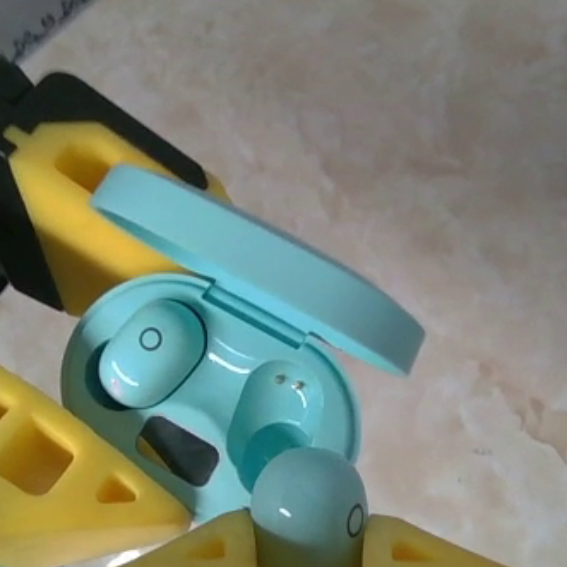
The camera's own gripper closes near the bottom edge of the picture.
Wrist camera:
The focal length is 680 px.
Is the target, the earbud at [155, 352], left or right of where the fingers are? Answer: left
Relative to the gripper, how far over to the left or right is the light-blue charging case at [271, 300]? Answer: 0.6 centimetres left
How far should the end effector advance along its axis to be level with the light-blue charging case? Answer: 2.5 centimetres
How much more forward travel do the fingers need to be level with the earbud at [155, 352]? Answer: 3.6 centimetres
